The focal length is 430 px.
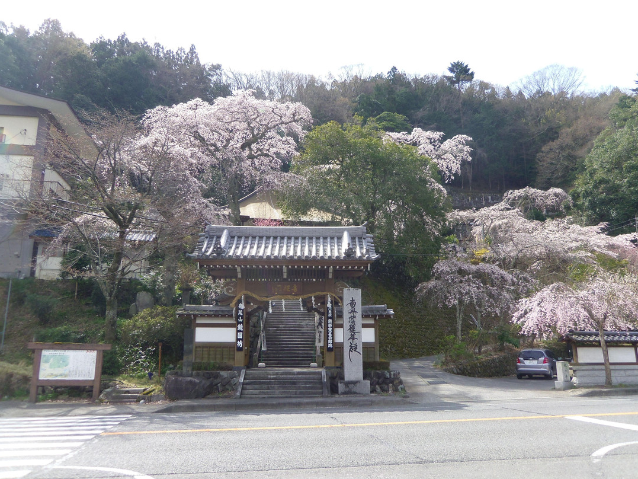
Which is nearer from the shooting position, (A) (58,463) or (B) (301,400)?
(A) (58,463)

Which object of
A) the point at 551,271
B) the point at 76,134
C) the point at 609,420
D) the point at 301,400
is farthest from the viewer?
the point at 551,271

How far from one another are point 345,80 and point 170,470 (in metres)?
54.3

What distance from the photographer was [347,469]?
19.6 ft

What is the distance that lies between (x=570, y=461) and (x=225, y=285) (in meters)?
11.5

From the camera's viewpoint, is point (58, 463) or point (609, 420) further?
point (609, 420)

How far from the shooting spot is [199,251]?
14105mm

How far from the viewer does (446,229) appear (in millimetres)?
26666

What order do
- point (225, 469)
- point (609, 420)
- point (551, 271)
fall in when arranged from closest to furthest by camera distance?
point (225, 469) < point (609, 420) < point (551, 271)

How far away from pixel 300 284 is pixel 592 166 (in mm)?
30563

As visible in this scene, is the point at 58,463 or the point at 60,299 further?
the point at 60,299

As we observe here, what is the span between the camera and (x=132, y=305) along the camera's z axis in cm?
2051

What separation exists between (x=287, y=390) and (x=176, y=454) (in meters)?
7.25

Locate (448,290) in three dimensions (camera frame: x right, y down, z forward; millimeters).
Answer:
(6886, 2731, 22995)

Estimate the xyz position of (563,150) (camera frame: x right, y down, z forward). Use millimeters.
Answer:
(24645, -9001, 43543)

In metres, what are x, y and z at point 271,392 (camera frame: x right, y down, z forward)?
(-1.52, 4.86, 13.69)

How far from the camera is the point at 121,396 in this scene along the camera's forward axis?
44.1 ft

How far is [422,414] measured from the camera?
1045 cm

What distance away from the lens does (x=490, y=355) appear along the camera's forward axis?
2073 centimetres

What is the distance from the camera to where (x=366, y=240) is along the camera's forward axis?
49.3 ft

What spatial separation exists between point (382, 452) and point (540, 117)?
52.0m

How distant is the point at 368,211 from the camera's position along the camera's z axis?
79.4ft

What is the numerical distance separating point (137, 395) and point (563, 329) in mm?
15060
